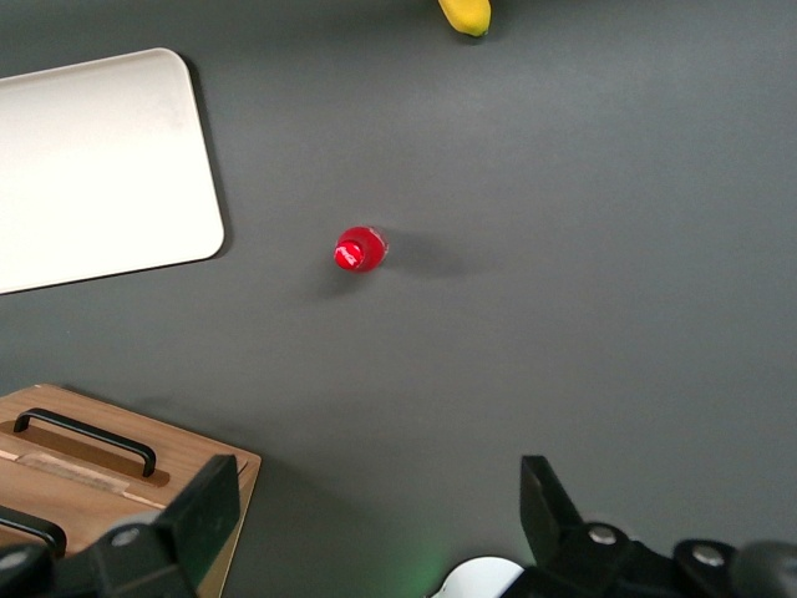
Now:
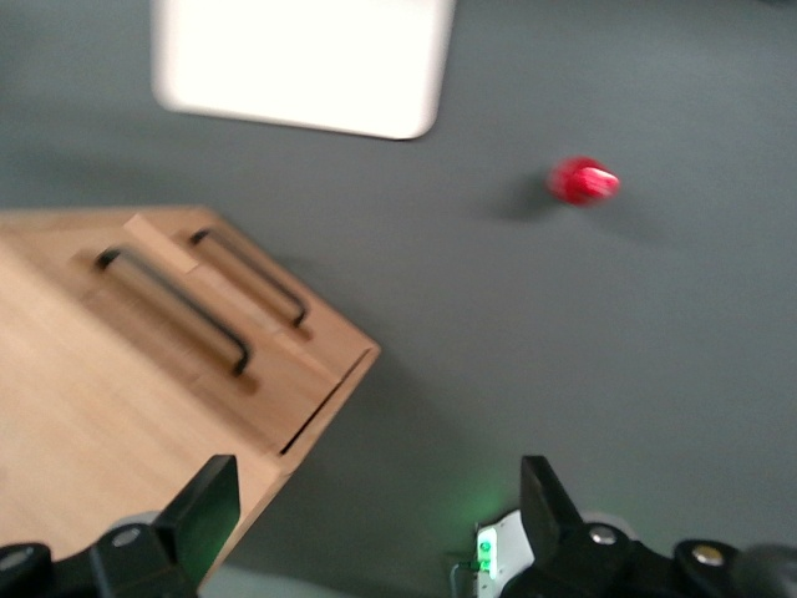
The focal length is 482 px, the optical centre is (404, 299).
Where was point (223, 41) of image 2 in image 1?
[12, 224]
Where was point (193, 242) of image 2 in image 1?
[19, 429]
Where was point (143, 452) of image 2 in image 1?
out of view
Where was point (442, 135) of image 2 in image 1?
[242, 241]
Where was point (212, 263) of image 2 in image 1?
[41, 443]
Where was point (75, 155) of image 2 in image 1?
out of view
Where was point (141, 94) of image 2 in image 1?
out of view
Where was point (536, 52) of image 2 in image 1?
[294, 145]
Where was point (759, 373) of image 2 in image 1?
[609, 356]
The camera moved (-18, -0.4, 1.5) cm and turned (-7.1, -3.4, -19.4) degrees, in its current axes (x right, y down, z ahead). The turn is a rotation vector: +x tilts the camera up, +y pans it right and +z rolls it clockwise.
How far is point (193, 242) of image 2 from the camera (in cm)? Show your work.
Same point in image 1: (19, 429)
Lens distortion: small
Without the rotation = (19, 429) rotated by (7.1, 3.4, 19.4) degrees = (56, 241)
Shift in x = 56 - 193 = -137 px
Pixels from centre = 56 - 404 = -348 px
Depth = (focal length * move right - pixels from centre * move ahead) / shift = (482 * (-18) - (-348) * 1.5) / (-137) = (-8676 - (-522)) / (-137) = -8154 / (-137) = 59.5 cm
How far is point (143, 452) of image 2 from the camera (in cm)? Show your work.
Same point in image 1: out of view, so can't triangulate
Depth ≈ 40.5 cm
